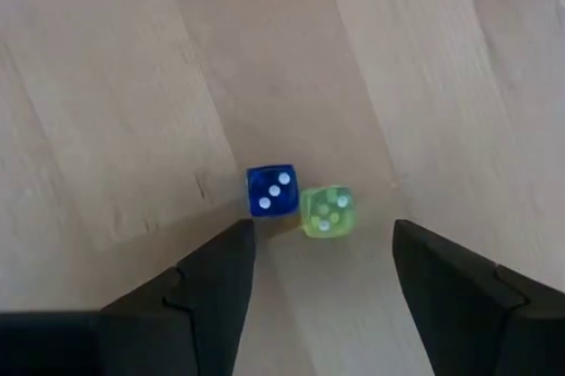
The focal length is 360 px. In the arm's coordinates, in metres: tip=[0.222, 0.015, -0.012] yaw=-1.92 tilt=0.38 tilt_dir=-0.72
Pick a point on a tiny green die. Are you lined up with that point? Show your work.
Tiny green die: pixel (326, 201)
Where the gripper would land: (329, 237)
Offset right in the picture ≈ -0.003 m
Offset up in the picture ≈ 0.011 m
Picture right, in the arm's axes = (cos(yaw), sin(yaw)) = (cos(-1.92), sin(-1.92)) = (-0.342, -0.940)
Picture up, in the arm's axes = (-sin(yaw), cos(yaw)) = (0.940, -0.342)
Move = offset right * picture right + offset up * picture up = -0.003 * (-0.342, -0.940) + 0.011 * (0.940, -0.342) = (0.011, -0.001) m
New position = tip + move = (0.222, 0.015) + (0.011, -0.001) = (0.233, 0.014) m
Distance to move = sqrt(0.011^2 + (-0.001)^2) = 0.011 m
Lined up (within 0.02 m)? 0.011 < 0.02, so yes
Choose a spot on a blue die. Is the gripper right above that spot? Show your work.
Blue die: pixel (271, 185)
Where the gripper would land: (329, 237)
Offset right in the picture ≈ -0.018 m
Offset up in the picture ≈ 0.016 m
Picture right, in the arm's axes = (cos(yaw), sin(yaw)) = (cos(-1.92), sin(-1.92)) = (-0.342, -0.940)
Picture up, in the arm's axes = (-sin(yaw), cos(yaw)) = (0.940, -0.342)
Move = offset right * picture right + offset up * picture up = -0.018 * (-0.342, -0.940) + 0.016 * (0.940, -0.342) = (0.021, 0.011) m
New position = tip + move = (0.222, 0.015) + (0.021, 0.011) = (0.243, 0.026) m
Distance to move = sqrt(0.021^2 + 0.011^2) = 0.024 m
Lined up (within 0.02 m)? 0.024 >= 0.02, so no
